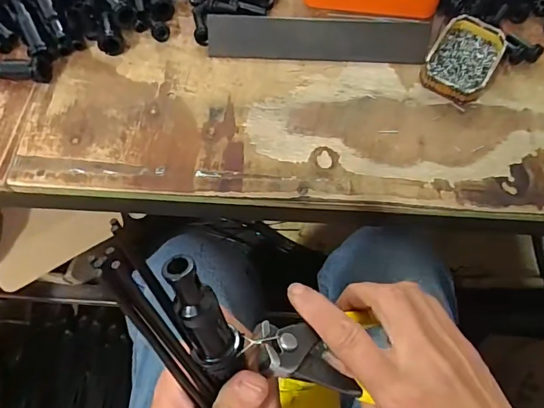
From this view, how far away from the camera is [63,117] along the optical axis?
432 mm

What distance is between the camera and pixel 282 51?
450 millimetres

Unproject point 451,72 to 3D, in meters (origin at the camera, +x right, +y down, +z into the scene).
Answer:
(0.176, -0.129, 0.425)

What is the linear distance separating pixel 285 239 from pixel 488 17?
82.0 cm

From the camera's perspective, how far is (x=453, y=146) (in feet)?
1.321

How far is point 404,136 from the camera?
41.2 centimetres

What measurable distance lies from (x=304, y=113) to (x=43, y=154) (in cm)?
24.1

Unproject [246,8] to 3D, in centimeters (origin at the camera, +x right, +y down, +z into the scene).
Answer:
(-2.5, -20.1, 46.0)

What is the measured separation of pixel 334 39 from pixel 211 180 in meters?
0.195

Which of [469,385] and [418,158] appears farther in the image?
[418,158]

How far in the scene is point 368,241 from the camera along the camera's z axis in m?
0.460

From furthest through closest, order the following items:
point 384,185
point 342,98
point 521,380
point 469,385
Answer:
point 521,380 → point 342,98 → point 384,185 → point 469,385

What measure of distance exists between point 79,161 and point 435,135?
0.327 metres

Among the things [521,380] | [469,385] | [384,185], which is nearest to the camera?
[469,385]

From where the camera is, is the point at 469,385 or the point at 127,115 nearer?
the point at 469,385

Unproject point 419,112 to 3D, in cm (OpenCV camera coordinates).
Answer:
(14.3, -8.8, 42.2)

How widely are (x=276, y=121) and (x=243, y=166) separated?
2.29 inches

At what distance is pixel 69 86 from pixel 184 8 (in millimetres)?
146

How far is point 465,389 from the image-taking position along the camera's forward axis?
221 mm

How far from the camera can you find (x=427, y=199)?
0.377m

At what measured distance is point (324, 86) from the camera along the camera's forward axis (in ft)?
1.428

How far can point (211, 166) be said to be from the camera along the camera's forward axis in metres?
0.403
